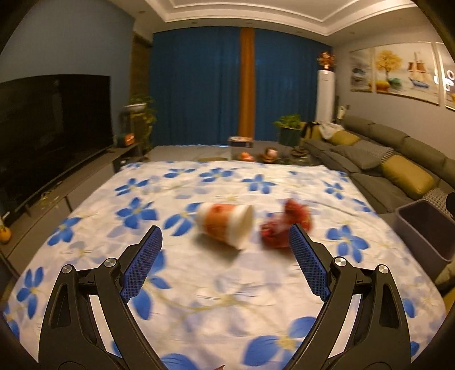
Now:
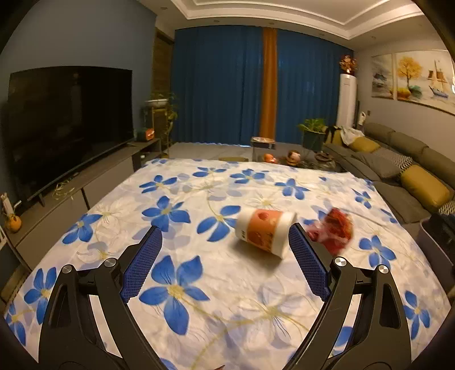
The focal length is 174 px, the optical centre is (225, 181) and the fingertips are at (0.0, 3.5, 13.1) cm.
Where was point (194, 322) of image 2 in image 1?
[156, 308]
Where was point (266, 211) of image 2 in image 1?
[222, 205]
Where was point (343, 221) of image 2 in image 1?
[299, 211]
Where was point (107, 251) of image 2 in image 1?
[85, 249]
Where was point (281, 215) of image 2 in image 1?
[235, 207]
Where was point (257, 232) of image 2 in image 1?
[213, 225]
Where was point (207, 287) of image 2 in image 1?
[169, 276]
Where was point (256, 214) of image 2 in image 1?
[212, 208]
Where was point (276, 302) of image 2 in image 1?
[233, 291]
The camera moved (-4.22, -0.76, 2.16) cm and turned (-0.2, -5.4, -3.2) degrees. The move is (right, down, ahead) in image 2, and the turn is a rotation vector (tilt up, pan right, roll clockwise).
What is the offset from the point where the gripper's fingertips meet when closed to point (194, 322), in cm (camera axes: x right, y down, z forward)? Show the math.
In image 1: (156, 308)
Lens distortion: too large to triangulate
Depth: about 14.4 cm
Right of the camera: about -3.4 cm
Down from the camera: about 15.8 cm
From the fingertips = (right, down, depth) - fingertips = (-3.4, 15.8, 14.4) - (0.0, 3.5, 13.1) = (-3.4, 12.3, 1.3) cm
Between the fingers? no
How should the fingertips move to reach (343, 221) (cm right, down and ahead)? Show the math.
In image 1: (299, 211)
Lens distortion: too large to triangulate
Depth: about 20.4 cm
Right of the camera: about 17.1 cm
Down from the camera: about 5.8 cm
From the fingertips = (right, down, depth) - fingertips = (17.1, 5.8, 20.4) - (0.0, 3.5, 13.1) = (17.1, 2.3, 7.3) cm
Between the fingers? no
